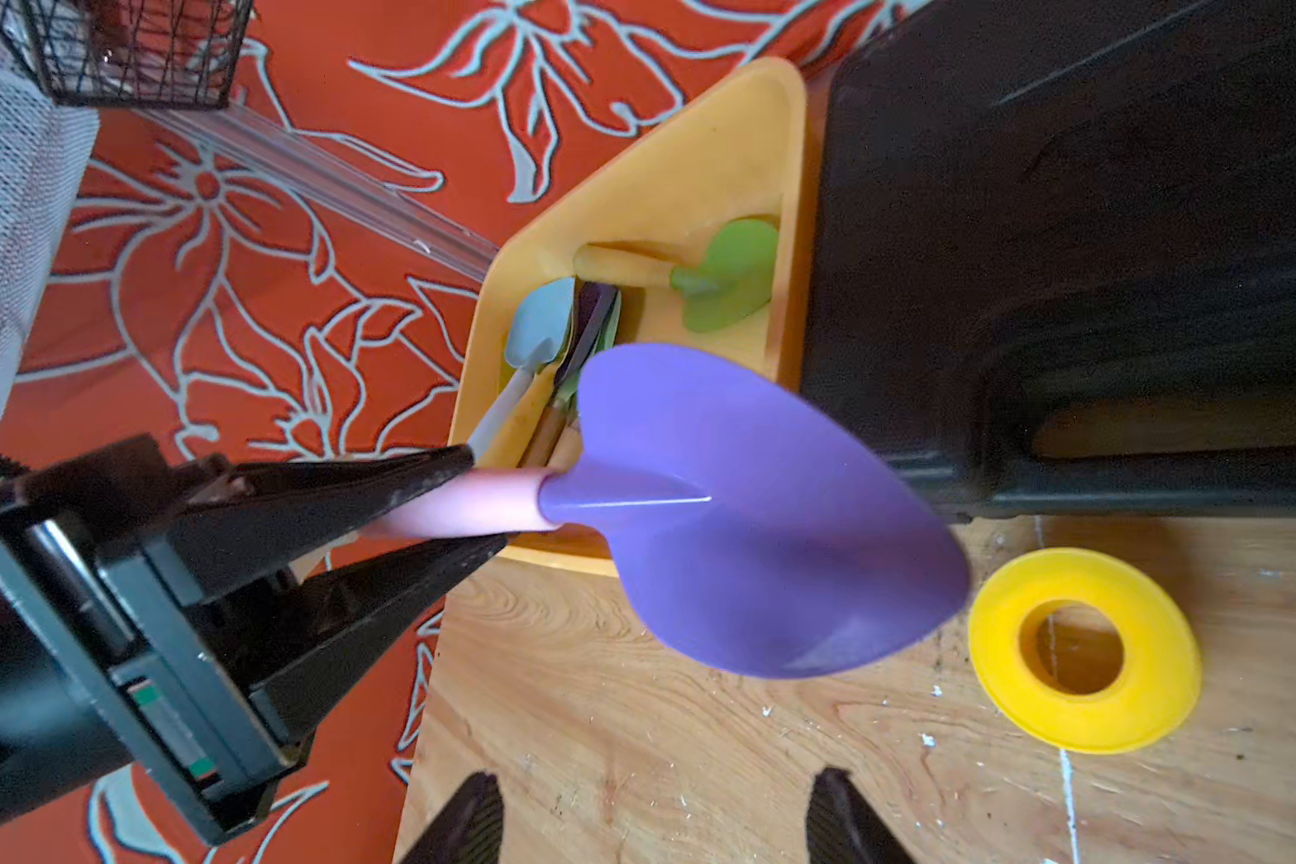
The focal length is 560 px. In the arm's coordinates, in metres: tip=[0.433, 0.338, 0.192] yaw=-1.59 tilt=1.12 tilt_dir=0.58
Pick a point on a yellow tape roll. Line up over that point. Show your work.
Yellow tape roll: at (1112, 721)
Where the gripper would land: (1023, 761)
Error right in the picture ≈ 0.034 m
Error up in the picture ≈ 0.013 m
Picture right, in the arm's axes = (cos(yaw), sin(yaw)) = (cos(-1.59), sin(-1.59)) = (-0.019, -1.000)
Picture up, in the arm's axes = (-sin(yaw), cos(yaw)) = (1.000, -0.019)
Move = error right × picture right + error up × picture up = 0.034 × (-0.019, -1.000) + 0.013 × (1.000, -0.019) = (0.012, -0.034) m
New position = tip + move = (0.433, 0.338) + (0.012, -0.034) = (0.445, 0.304) m
Distance to move = √(0.012² + (-0.034)²) = 0.036 m
Already lined up (within 0.02 m)? 0.036 ≥ 0.02, so no
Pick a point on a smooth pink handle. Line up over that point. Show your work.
Smooth pink handle: at (488, 501)
Where the gripper would land: (1023, 761)
Error right in the picture ≈ -0.075 m
Error up in the picture ≈ 0.070 m
Picture right, in the arm's axes = (cos(yaw), sin(yaw)) = (cos(-1.59), sin(-1.59)) = (-0.019, -1.000)
Picture up, in the arm's axes = (-sin(yaw), cos(yaw)) = (1.000, -0.019)
Move = error right × picture right + error up × picture up = -0.075 × (-0.019, -1.000) + 0.070 × (1.000, -0.019) = (0.071, 0.074) m
New position = tip + move = (0.433, 0.338) + (0.071, 0.074) = (0.504, 0.412) m
Distance to move = √(0.071² + 0.074²) = 0.103 m
Already lined up (within 0.02 m)? 0.103 ≥ 0.02, so no
